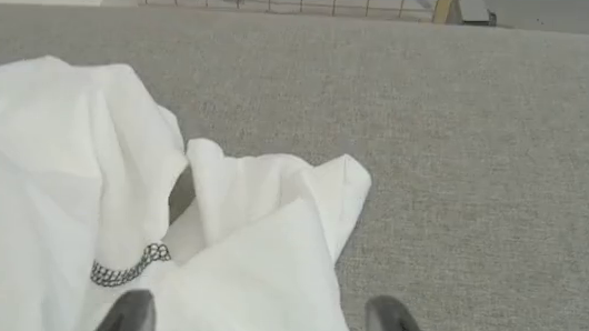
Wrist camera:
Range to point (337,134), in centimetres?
Point (337,134) has a depth from the camera of 26.9cm.
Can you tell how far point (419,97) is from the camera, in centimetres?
The camera is separated from point (419,97) by 29.6cm.
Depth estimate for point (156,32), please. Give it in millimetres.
Looking through the camera, point (156,32) is about 332mm away.
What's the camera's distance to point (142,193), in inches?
The distance between the lens and point (142,193) is 8.1in.
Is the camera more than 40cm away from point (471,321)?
No
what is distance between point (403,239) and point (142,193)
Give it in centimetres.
Point (403,239) and point (142,193) sit about 10.5cm from each other.
